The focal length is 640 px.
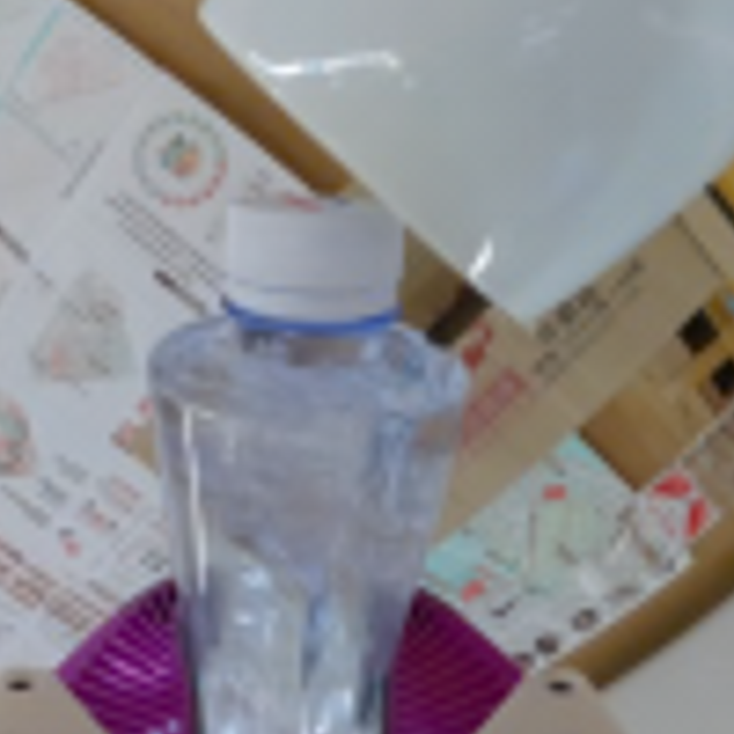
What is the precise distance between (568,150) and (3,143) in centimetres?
61.2

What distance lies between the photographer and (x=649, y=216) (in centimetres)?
9.3

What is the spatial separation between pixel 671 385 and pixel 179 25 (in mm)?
620

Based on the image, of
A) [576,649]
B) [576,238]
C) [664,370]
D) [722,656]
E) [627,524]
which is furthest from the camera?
[576,649]

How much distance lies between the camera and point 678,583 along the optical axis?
2.618ft

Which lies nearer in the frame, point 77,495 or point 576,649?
point 77,495

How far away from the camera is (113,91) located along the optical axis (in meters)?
0.507

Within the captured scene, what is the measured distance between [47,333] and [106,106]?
0.813ft

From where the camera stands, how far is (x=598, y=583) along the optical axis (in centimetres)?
77.5

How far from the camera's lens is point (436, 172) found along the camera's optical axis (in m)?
0.082

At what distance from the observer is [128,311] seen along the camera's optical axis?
0.600 meters

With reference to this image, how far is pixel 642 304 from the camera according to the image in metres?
0.386

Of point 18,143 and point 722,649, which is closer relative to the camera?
point 18,143

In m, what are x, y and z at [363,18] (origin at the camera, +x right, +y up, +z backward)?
(0.001, 0.043, -0.072)

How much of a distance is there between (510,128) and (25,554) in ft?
2.905

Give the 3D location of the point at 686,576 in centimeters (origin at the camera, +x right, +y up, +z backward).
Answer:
(45.9, -29.8, -79.3)

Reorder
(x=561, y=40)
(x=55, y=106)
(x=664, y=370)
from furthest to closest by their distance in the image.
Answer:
(x=664, y=370) → (x=55, y=106) → (x=561, y=40)

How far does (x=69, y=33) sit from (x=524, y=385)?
490mm

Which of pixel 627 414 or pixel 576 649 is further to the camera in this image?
pixel 576 649

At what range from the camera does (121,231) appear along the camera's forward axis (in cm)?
56.2

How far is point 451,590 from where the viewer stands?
0.775 meters

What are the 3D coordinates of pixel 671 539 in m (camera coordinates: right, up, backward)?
(0.237, -0.134, -0.442)

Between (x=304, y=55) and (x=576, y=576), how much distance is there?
0.808 m
